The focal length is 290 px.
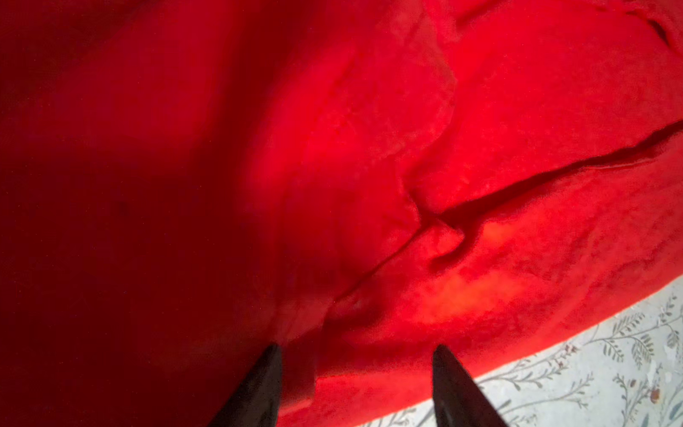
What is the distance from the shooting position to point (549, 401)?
17.3 cm

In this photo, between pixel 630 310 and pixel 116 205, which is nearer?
pixel 116 205

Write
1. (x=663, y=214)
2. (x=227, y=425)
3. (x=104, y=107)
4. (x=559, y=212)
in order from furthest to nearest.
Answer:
(x=663, y=214) > (x=559, y=212) > (x=104, y=107) > (x=227, y=425)

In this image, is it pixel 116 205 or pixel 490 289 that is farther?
pixel 490 289

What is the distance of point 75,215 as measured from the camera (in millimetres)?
91

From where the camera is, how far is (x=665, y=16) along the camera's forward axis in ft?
0.52

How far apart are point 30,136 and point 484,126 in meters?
0.17

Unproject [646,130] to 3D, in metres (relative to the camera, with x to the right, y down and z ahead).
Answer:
(0.198, -0.051, 0.173)

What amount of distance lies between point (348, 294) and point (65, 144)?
0.335ft

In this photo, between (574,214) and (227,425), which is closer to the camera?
(227,425)

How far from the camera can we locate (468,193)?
5.26 inches

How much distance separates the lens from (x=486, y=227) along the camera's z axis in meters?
0.13

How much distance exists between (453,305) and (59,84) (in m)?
0.16

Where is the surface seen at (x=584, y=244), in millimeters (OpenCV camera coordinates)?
(140, 16, 159)

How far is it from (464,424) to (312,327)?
58 millimetres

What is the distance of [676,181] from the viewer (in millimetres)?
187

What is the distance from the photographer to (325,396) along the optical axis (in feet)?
0.39

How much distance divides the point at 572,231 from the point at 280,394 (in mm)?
169

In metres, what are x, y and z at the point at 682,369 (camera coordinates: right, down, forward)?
(0.271, 0.115, 0.219)

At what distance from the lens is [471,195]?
0.441ft

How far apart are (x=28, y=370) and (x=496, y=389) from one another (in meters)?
0.20

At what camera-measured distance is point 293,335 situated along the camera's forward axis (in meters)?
0.11

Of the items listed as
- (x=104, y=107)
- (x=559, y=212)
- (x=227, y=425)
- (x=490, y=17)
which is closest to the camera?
(x=227, y=425)
